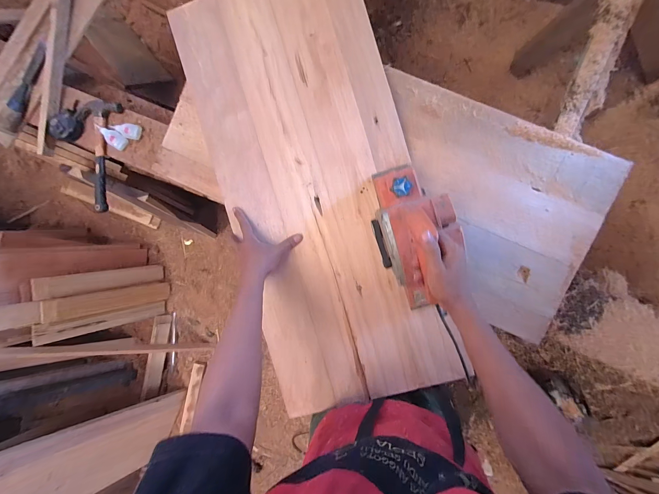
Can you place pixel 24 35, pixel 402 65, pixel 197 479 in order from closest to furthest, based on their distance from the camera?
pixel 197 479, pixel 24 35, pixel 402 65

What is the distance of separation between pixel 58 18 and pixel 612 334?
152.0 centimetres

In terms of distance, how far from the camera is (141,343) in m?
1.60

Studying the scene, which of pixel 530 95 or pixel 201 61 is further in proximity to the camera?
pixel 530 95

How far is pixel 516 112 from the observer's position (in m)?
1.18

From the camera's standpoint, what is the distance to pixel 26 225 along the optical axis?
4.841ft

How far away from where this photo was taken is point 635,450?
4.647 feet

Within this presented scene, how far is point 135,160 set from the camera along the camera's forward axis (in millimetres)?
775

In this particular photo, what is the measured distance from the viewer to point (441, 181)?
2.056ft

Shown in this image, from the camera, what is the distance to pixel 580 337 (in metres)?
0.63

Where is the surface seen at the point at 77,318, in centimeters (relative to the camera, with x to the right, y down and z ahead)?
(-105.4, 29.9, 124.5)

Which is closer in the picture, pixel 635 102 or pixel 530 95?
pixel 635 102

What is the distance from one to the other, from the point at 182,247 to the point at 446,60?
148.8cm

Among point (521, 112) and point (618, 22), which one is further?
point (521, 112)

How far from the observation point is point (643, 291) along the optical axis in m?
1.04

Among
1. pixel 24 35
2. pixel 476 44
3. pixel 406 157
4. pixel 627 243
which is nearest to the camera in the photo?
pixel 406 157

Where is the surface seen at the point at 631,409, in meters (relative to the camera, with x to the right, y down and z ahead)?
(1.376, 0.740, 1.358)

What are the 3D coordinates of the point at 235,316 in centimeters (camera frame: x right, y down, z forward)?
(-14.6, 10.8, 46.3)

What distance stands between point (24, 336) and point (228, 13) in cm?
142.6

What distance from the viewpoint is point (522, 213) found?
611mm

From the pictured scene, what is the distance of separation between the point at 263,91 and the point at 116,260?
1.33m

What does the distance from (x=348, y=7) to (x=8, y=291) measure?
1466 millimetres

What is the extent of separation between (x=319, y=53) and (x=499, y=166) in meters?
0.44
